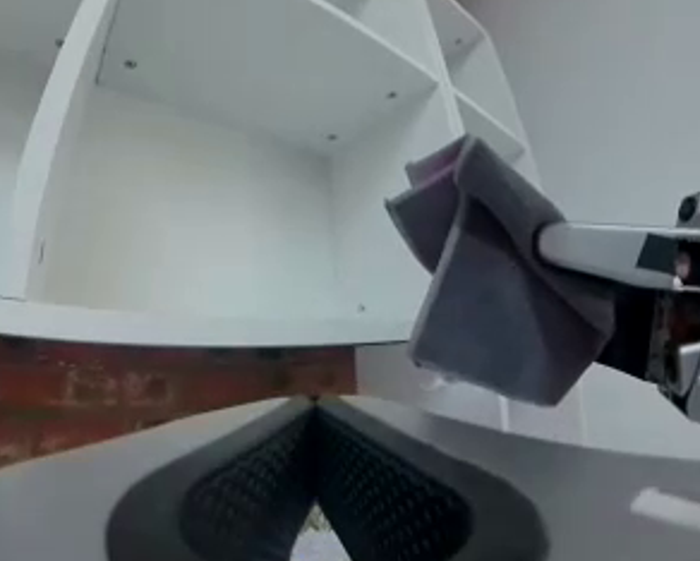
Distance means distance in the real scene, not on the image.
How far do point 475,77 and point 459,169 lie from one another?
689 mm

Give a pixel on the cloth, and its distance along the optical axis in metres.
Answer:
(497, 279), 0.210 metres

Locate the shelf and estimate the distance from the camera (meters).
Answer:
[39, 310], 0.128 meters

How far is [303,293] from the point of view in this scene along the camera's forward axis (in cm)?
52.9

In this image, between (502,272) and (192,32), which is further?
(192,32)

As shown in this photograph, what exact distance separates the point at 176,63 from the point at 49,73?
169mm

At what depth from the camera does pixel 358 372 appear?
54.8 cm

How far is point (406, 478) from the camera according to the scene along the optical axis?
0.078 meters

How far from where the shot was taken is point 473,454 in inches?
3.15

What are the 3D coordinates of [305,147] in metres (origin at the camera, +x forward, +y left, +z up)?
(0.569, 0.073, 0.221)

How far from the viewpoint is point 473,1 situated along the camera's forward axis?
1.105m

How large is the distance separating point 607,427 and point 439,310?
90.9cm

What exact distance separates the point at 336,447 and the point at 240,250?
0.405 metres

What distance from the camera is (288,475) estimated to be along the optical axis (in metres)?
0.100

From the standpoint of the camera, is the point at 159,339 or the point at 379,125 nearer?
the point at 159,339

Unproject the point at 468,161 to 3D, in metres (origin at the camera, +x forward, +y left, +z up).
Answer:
(0.199, -0.070, 0.067)

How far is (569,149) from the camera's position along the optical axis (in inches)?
35.30

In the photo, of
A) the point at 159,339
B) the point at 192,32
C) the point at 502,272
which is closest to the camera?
the point at 159,339

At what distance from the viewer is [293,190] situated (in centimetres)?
54.5
